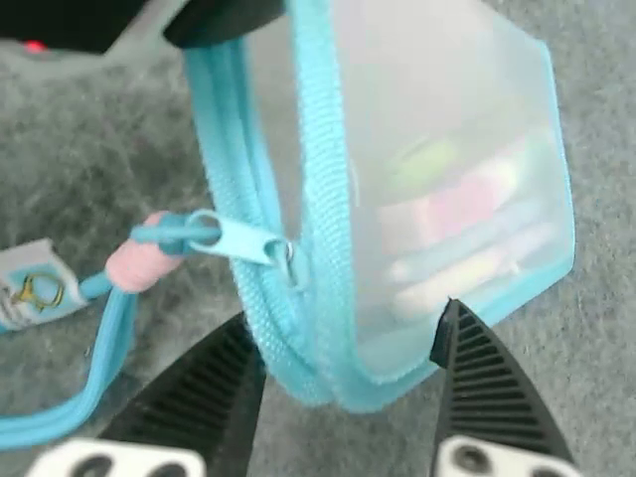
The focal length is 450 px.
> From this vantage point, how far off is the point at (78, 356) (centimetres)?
About 16.2 centimetres
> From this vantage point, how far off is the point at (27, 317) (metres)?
About 0.157 metres
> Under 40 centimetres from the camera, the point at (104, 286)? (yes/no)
Yes
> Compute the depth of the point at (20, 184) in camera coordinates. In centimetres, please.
About 16.3 centimetres
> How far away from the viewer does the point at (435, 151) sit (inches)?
About 8.7 inches
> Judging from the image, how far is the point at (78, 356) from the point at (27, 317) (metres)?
About 0.022 metres
